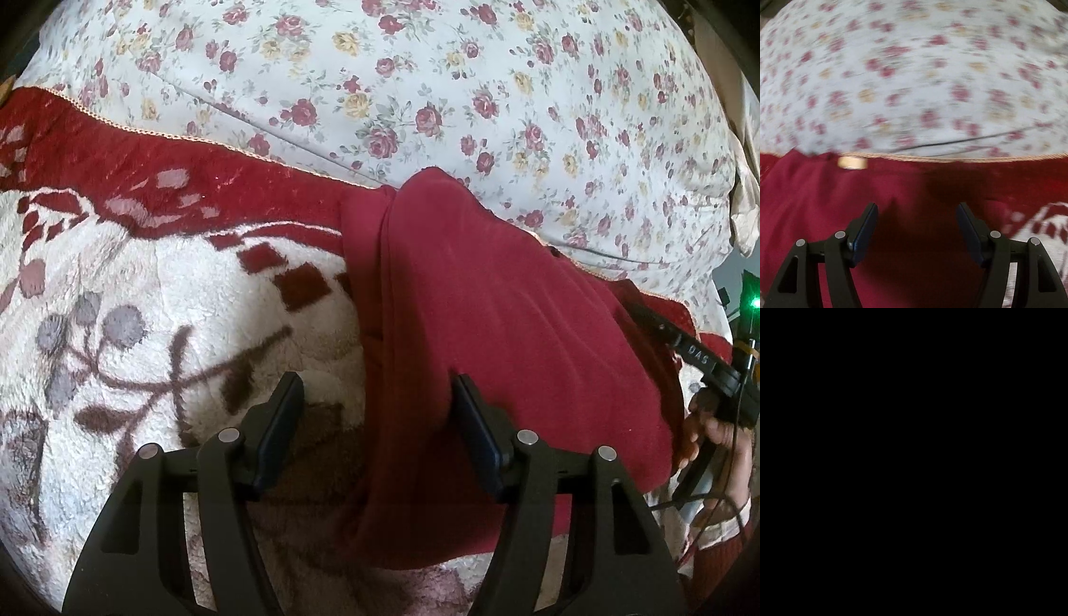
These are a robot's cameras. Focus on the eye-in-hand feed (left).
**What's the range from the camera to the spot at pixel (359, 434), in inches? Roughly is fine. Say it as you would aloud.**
Five inches.

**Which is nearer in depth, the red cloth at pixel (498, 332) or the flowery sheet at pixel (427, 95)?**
The red cloth.

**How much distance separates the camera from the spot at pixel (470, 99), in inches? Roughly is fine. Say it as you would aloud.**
Eight inches.

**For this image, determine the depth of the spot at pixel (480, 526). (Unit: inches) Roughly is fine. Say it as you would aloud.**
Three inches.

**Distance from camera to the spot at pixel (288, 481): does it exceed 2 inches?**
Yes.

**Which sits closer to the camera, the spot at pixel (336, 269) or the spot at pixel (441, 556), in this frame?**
The spot at pixel (441, 556).

